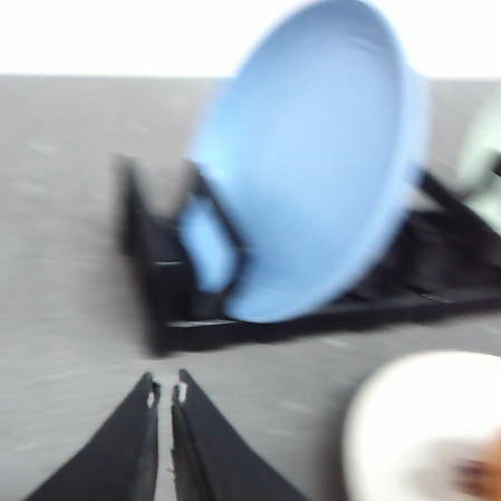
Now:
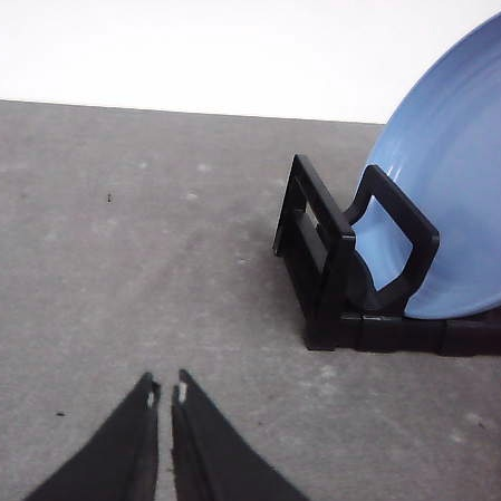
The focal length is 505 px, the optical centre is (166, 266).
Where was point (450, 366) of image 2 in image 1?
[275, 352]
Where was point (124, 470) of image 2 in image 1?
on the gripper
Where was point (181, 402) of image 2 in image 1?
on the gripper
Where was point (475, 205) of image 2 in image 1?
[289, 202]
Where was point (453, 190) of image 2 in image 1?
[271, 184]
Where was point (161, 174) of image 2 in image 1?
out of view
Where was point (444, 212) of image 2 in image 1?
[265, 206]
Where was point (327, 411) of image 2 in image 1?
hidden
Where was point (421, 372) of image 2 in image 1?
[250, 363]
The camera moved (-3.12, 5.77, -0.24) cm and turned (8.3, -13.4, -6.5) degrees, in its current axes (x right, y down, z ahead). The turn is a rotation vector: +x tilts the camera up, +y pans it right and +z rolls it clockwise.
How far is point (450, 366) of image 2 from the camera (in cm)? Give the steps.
Match in image 1: (275, 352)
Lens distortion: small
Without the rotation = (275, 352) rotated by (-8.3, 13.4, 6.5) degrees = (398, 461)
Shift in y = 461 - 366 = 95 px
Pixels from centre = 461 - 266 = 195 px
Depth = (focal length × move down - pixels from centre × move ahead) / shift = (505 × 5.77 - 195 × (-0.24)) / 95 = (2913.85 - (-46.8)) / 95 = 2960.65 / 95 = 31.2 cm
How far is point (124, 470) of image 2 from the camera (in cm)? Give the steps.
Match in image 1: it moves with the camera, so can't triangulate
Estimated depth ≈ 8.1 cm
